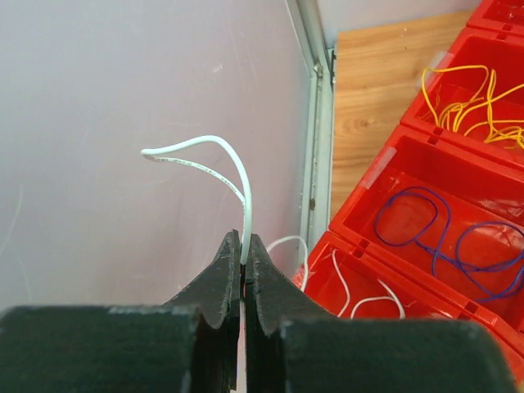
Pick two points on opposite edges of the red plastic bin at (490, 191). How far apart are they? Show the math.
Actual span ≈ 11.9 cm
Edges: (432, 291), (512, 169)
Span in pixels = √((512 - 432)² + (291 - 169)²) = 146 px
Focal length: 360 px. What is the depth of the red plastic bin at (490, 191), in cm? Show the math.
Depth = focal length · actual span / span in pixels = 360 · 11.9 / 146 = 29.3 cm
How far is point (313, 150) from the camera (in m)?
0.492
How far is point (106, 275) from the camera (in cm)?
15.5
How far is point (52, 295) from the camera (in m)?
0.130
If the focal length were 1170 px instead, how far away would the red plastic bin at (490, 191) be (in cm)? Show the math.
Depth = focal length · actual span / span in pixels = 1170 · 11.9 / 146 = 95.4 cm
